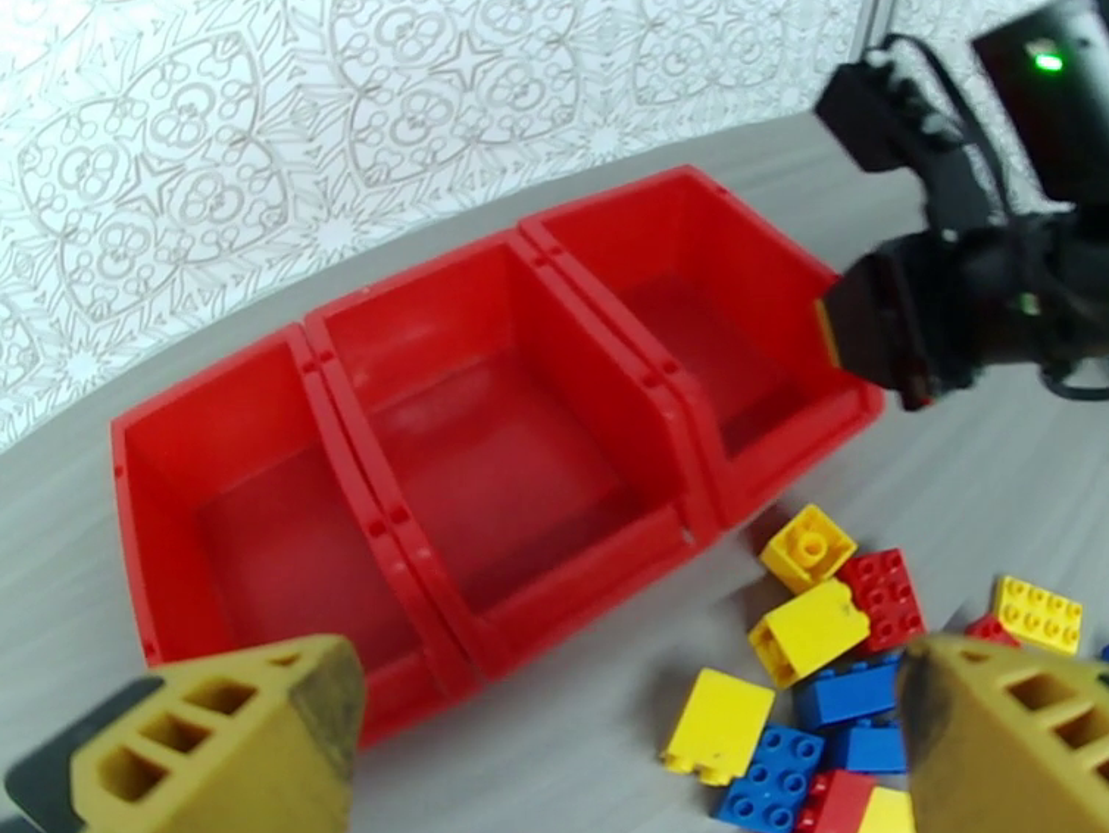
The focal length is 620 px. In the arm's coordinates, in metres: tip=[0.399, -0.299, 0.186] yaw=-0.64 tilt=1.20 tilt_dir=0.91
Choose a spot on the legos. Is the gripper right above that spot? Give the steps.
Legos: at (805, 633)
Spot straight below the gripper: (593, 771)
Gap right in the image ≈ 0.086 m
Gap up in the image ≈ 0.053 m
Image right, in the arm's axes = (cos(yaw), sin(yaw)) = (cos(-0.64), sin(-0.64)) = (0.802, -0.597)
Image up, in the arm's axes = (-sin(yaw), cos(yaw)) = (0.597, 0.802)
Move = gap right × image right + gap up × image up = 0.086 × (0.802, -0.597) + 0.053 × (0.597, 0.802) = (0.101, -0.009) m
Target = tip + move = (0.399, -0.299) + (0.101, -0.009) = (0.500, -0.308) m
Distance to move = √(0.101² + (-0.009)²) = 0.101 m
Lined up (within 0.02 m)? 0.101 ≥ 0.02, so no
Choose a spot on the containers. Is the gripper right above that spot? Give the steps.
Containers: at (359, 465)
Spot straight below the gripper: (593, 771)
Gap right in the image ≈ -0.096 m
Gap up in the image ≈ 0.101 m
Image right, in the arm's axes = (cos(yaw), sin(yaw)) = (cos(-0.64), sin(-0.64)) = (0.802, -0.597)
Image up, in the arm's axes = (-sin(yaw), cos(yaw)) = (0.597, 0.802)
Move = gap right × image right + gap up × image up = -0.096 × (0.802, -0.597) + 0.101 × (0.597, 0.802) = (-0.017, 0.138) m
Target = tip + move = (0.399, -0.299) + (-0.017, 0.138) = (0.382, -0.161) m
Distance to move = √((-0.017)² + 0.138²) = 0.139 m
Lined up (within 0.02 m)? 0.139 ≥ 0.02, so no
